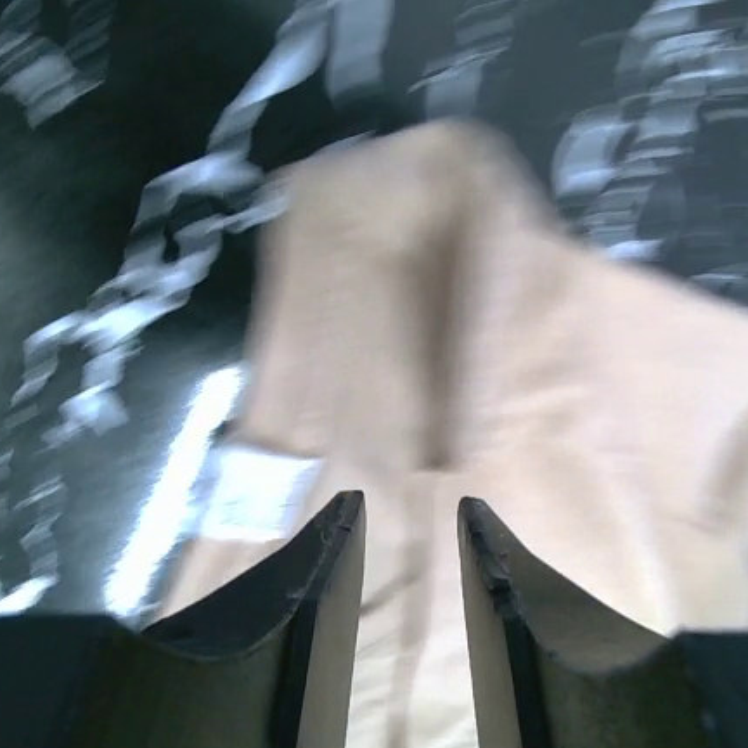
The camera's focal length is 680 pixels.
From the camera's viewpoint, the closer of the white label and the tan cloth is the white label.
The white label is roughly 3.0 centimeters across.
